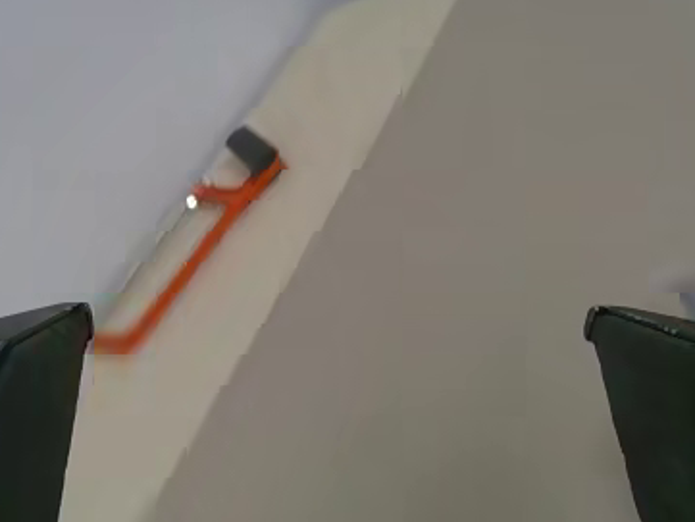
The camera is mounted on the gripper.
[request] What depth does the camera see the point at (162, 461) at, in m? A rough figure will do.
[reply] I'd estimate 0.46 meters.
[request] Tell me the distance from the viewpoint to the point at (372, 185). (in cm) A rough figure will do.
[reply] 55 centimeters from the camera.
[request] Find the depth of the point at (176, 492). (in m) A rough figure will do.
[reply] Somewhere near 0.44 meters.
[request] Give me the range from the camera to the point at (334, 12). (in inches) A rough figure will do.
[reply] 34 inches from the camera.
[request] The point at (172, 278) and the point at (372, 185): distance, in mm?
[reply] Close to 196 millimeters.
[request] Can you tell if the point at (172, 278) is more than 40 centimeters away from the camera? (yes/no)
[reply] yes
